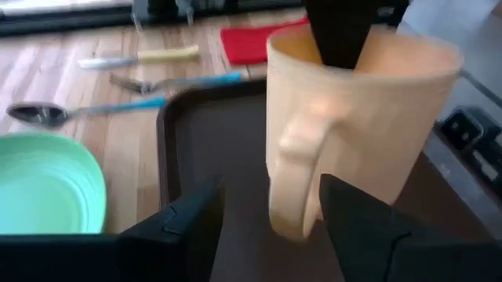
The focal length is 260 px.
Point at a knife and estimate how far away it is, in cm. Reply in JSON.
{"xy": [155, 56], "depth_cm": 46.1}
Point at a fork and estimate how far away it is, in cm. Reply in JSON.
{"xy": [142, 87], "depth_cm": 41.7}
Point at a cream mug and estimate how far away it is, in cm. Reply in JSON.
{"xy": [351, 118], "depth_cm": 10.7}
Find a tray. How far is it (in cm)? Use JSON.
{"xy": [212, 118], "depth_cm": 37.3}
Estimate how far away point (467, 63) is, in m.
1.999
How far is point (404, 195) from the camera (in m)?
0.299
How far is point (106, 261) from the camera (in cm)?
3.5
